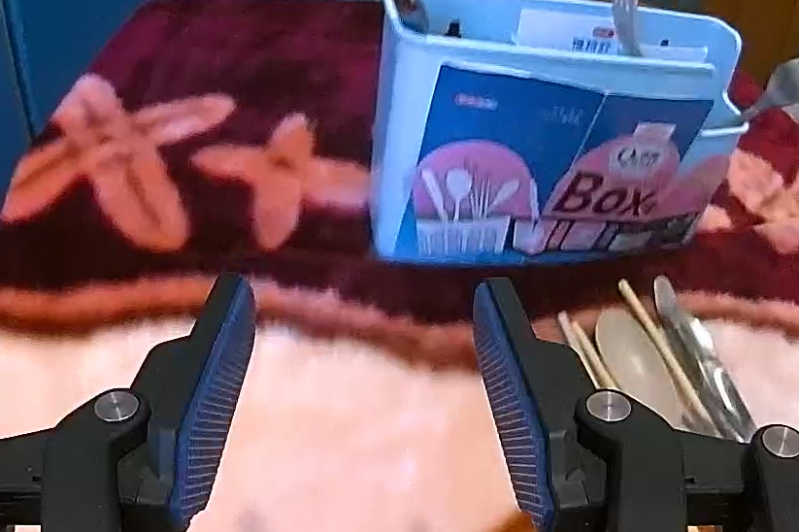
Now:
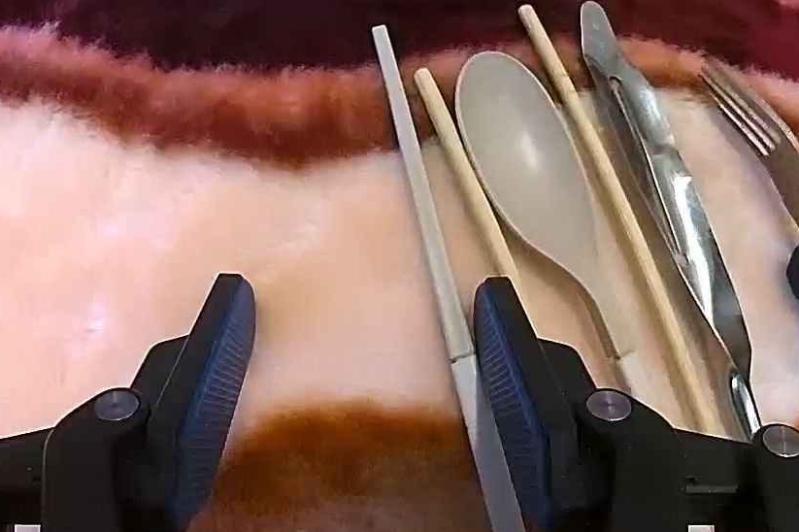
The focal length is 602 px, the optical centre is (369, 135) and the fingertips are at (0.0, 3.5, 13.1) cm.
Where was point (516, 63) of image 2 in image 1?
[626, 316]
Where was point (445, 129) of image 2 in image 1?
[590, 355]
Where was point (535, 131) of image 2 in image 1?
[640, 352]
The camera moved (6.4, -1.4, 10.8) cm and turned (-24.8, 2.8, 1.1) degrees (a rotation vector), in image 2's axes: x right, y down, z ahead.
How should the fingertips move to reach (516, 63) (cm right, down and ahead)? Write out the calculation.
Match in image 1: (626, 316)
Lens distortion: too large to triangulate
Depth ≈ 15.0 cm
Right of the camera = (x - centre x) · depth / focal length = (516 - 369) · 15.0 / 602 = 3.7 cm
Down from the camera = (y - centre y) · depth / focal length = (63 - 135) · 15.0 / 602 = -1.8 cm
From the fingertips = (right, down, depth) - fingertips = (3.7, -1.8, 15.0) - (0.0, 3.5, 13.1) = (3.7, -5.3, 1.9) cm
Between the fingers? no
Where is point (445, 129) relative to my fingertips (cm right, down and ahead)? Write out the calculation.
Match in image 1: (590, 355)
Lens distortion: too large to triangulate
Depth ≈ 14.2 cm
Right of the camera = (x - centre x) · depth / focal length = (445 - 369) · 14.2 / 602 = 1.8 cm
Down from the camera = (y - centre y) · depth / focal length = (129 - 135) · 14.2 / 602 = -0.1 cm
From the fingertips = (right, down, depth) - fingertips = (1.8, -0.1, 14.2) - (0.0, 3.5, 13.1) = (1.8, -3.6, 1.1) cm
Between the fingers? no
